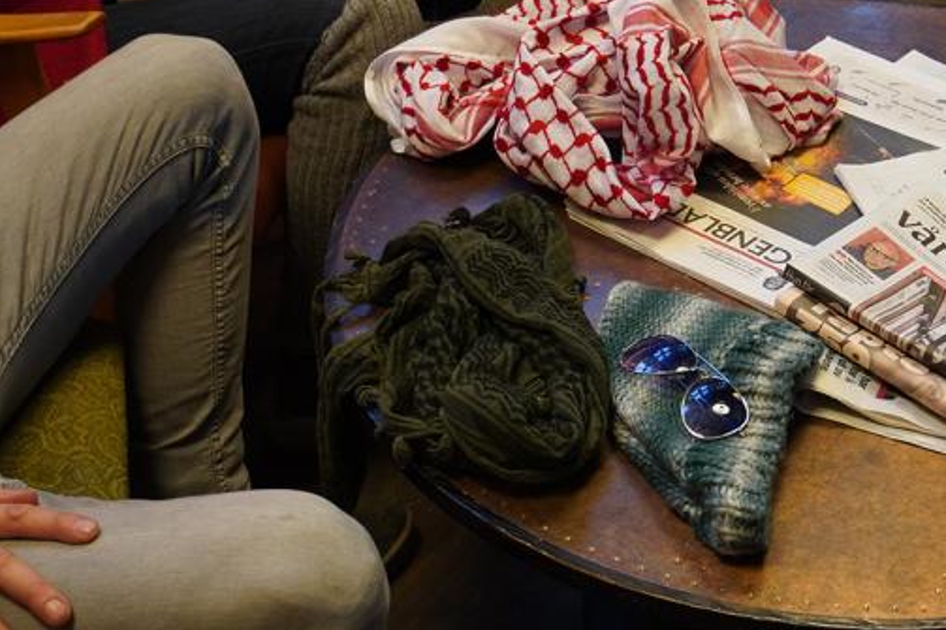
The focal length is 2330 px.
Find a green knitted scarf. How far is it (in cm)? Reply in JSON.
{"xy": [469, 354], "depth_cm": 166.8}
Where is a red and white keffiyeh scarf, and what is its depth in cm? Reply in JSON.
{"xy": [612, 81], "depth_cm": 187.6}
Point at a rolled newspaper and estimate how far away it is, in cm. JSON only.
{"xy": [943, 395], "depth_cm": 166.7}
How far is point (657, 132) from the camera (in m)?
1.845
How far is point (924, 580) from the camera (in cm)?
158.4
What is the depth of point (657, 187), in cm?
183.4
